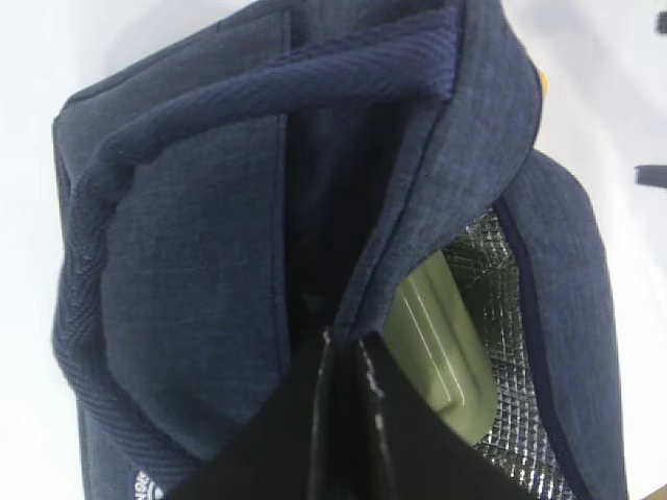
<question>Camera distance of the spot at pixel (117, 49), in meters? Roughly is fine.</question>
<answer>Maybe 0.22 m.</answer>
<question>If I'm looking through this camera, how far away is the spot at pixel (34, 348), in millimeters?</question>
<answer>195 mm, roughly.</answer>
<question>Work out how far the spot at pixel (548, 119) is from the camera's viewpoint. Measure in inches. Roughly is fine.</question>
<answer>The depth is 11 in.</answer>
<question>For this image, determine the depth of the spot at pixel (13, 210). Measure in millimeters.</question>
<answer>It's about 189 mm away.</answer>
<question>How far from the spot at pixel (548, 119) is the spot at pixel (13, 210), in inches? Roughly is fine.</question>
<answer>approx 10 in</answer>
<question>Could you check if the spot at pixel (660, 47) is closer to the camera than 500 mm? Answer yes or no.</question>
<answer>yes</answer>
